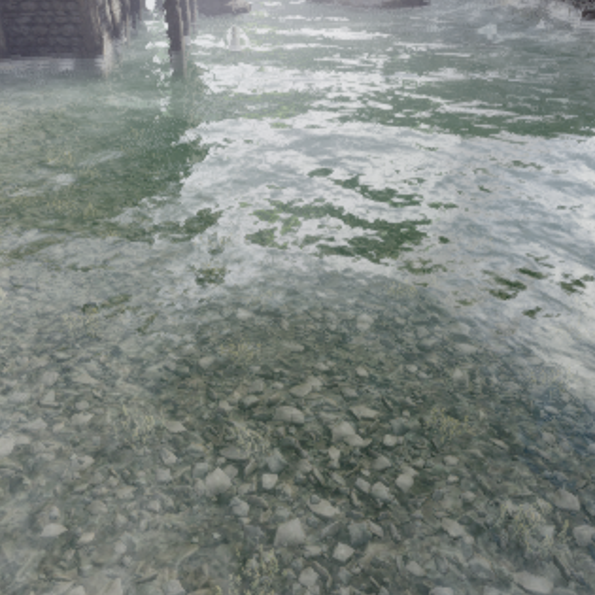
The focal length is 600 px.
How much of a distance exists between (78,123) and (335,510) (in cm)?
1159

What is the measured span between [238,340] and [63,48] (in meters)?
15.0

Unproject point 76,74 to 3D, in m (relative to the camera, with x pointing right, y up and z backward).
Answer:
(-6.20, 6.08, -17.62)

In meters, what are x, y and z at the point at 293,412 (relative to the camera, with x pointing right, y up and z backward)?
(-0.04, -1.07, -5.42)

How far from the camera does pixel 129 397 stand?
556 centimetres

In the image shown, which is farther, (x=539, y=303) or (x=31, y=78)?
(x=31, y=78)

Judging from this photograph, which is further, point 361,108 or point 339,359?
point 361,108

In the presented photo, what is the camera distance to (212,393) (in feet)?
18.5

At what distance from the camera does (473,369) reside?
615 cm

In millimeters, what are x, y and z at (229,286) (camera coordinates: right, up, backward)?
(-852, 97, -7540)

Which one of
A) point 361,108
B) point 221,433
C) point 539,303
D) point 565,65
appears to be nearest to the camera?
point 221,433

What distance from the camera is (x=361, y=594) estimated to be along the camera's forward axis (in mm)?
3845

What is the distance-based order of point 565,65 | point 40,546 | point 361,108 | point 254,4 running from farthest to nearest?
point 254,4 > point 565,65 > point 361,108 > point 40,546

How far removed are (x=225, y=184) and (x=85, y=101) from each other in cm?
654

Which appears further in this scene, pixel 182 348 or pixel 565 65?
pixel 565 65

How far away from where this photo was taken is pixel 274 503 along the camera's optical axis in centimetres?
449

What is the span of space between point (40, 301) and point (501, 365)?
5.18m

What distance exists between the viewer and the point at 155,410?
5.41 m

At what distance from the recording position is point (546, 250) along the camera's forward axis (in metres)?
8.68

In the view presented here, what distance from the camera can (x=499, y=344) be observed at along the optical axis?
657 centimetres

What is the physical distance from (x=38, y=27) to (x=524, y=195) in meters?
14.2

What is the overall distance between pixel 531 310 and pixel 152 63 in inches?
630

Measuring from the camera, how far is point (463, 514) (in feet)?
14.7
